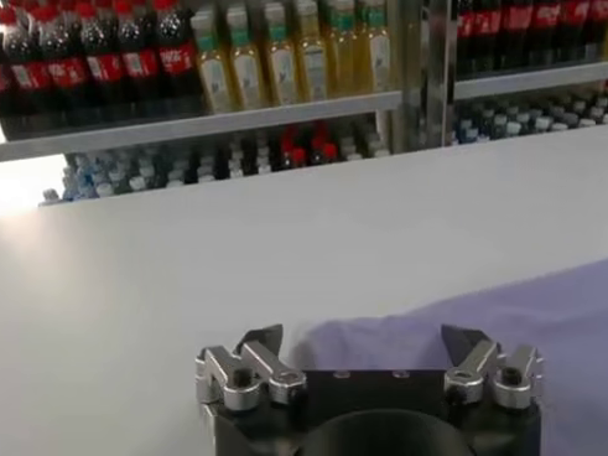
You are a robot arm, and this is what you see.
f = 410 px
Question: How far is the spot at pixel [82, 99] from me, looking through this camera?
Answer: 889 mm

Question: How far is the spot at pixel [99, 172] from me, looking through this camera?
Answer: 1078 mm

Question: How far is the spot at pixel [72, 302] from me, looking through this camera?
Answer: 296 mm

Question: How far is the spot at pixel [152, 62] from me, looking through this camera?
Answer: 865 mm

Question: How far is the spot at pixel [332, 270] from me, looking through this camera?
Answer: 289 mm

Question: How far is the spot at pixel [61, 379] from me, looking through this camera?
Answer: 239 mm

